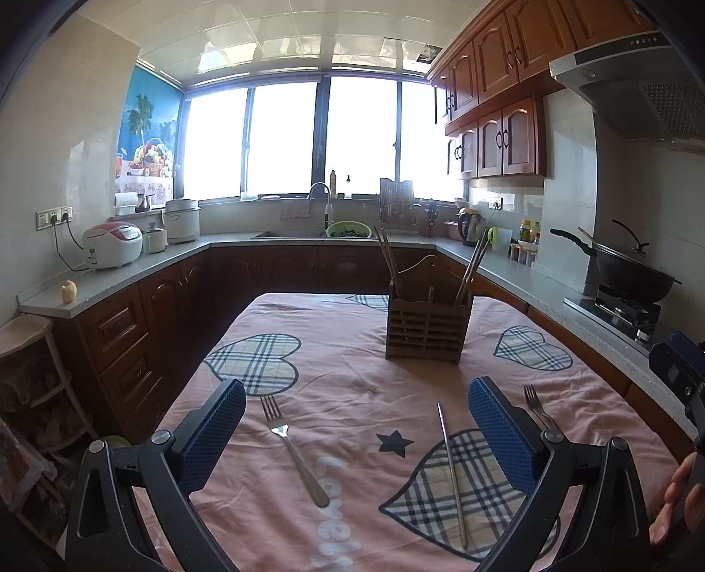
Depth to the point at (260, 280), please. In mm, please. 1641 millimetres, roughly.
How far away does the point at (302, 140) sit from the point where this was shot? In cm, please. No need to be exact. About 186 centimetres.
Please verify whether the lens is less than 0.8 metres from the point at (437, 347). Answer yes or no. Yes
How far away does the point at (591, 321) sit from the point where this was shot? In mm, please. I'd estimate 604 millimetres.
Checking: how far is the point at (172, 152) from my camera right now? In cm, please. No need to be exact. Around 154 centimetres.
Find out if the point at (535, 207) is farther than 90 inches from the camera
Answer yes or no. No
